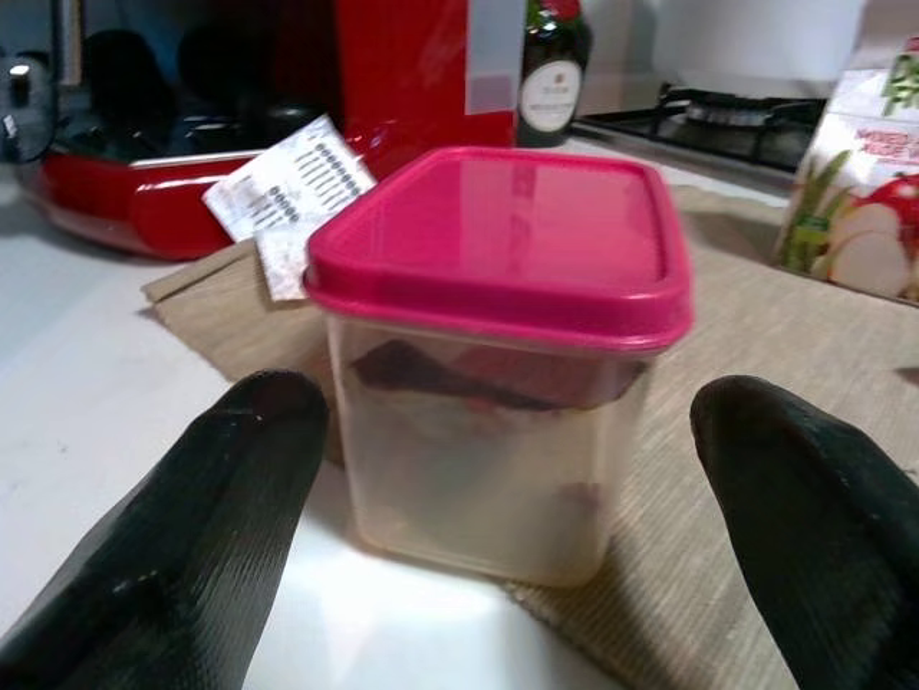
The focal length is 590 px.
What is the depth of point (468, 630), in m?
0.12
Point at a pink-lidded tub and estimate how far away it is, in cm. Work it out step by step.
Location: (497, 352)
Opposite edges: (331, 348), (649, 378)
Apparent span = √((649 − 331)² + (378 − 348)²) = 319 px
Real span ≈ 5.4 cm
Depth = focal length × real span ÷ apparent span = 590 × 5.4 ÷ 319 = 10.0 cm
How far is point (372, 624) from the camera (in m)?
0.12
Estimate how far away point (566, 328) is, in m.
0.09
